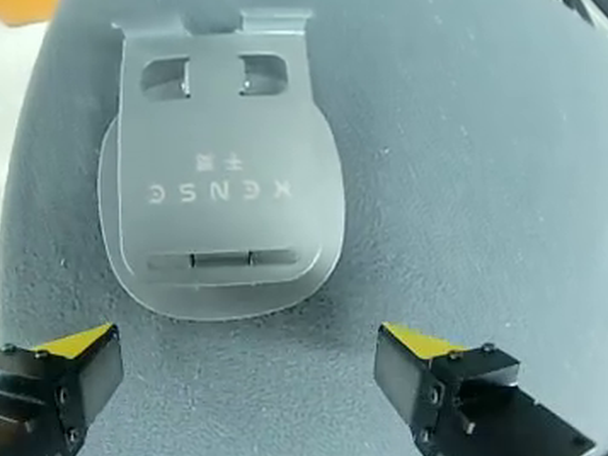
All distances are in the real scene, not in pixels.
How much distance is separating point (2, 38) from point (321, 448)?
1300 mm

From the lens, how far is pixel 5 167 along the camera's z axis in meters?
0.740

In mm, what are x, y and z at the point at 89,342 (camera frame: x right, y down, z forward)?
(-59, 34, 84)

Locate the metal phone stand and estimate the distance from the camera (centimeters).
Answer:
(220, 205), 9.9 centimeters

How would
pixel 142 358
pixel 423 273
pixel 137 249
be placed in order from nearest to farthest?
pixel 137 249, pixel 142 358, pixel 423 273

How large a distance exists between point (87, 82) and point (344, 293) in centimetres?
12.6

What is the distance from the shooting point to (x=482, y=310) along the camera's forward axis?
0.468 feet

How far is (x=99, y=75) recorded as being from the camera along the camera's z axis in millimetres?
110

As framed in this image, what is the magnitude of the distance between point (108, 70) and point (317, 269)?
0.108 meters

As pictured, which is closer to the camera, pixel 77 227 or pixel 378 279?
pixel 77 227

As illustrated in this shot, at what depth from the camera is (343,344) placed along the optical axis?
13.0 cm

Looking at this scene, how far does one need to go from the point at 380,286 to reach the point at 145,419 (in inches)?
4.12

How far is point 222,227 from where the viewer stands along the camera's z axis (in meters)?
0.100

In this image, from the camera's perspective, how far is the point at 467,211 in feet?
0.459

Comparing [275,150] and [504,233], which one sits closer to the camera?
[275,150]

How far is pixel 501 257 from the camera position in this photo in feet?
0.473

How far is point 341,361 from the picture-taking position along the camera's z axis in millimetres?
130

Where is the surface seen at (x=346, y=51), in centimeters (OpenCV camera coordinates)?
(1.9, -6.9, 12.9)
